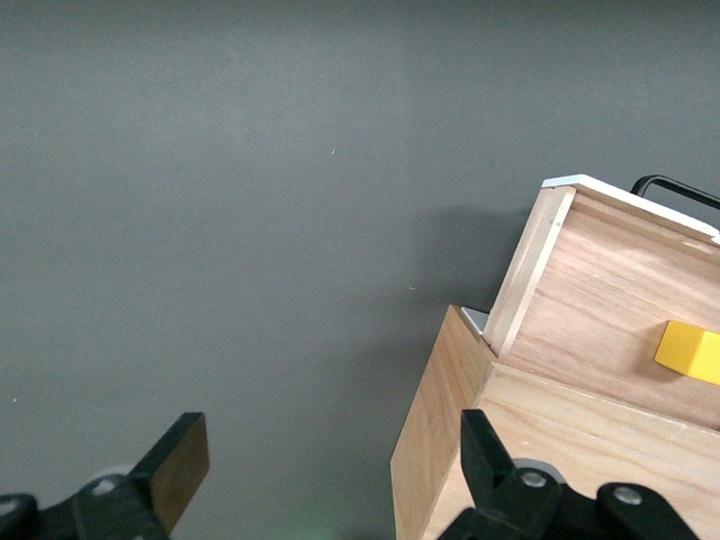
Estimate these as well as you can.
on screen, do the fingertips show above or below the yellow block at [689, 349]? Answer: below
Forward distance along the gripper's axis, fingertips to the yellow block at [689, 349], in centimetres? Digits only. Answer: 27.3
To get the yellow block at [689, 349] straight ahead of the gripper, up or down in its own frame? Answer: down
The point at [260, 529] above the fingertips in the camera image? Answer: no
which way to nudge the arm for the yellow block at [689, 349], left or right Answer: right
